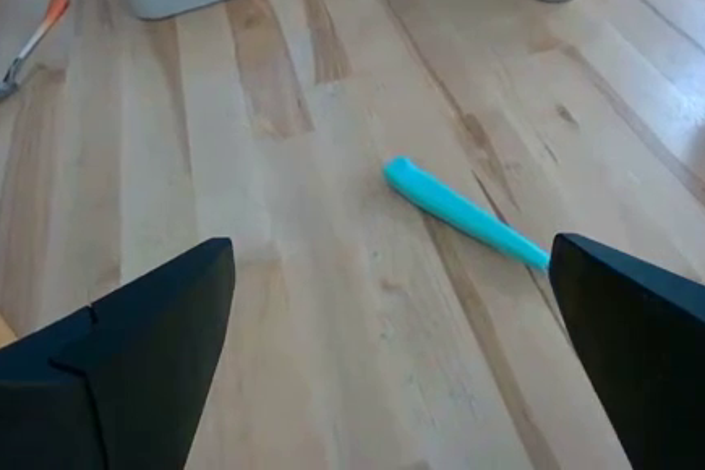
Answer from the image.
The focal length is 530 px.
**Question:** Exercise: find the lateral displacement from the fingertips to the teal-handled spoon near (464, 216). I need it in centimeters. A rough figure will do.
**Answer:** right 5 centimeters

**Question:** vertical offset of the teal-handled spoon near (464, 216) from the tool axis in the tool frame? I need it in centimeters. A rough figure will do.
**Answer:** down 7 centimeters

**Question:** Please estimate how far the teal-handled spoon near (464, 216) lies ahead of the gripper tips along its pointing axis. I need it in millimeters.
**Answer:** 181 millimeters

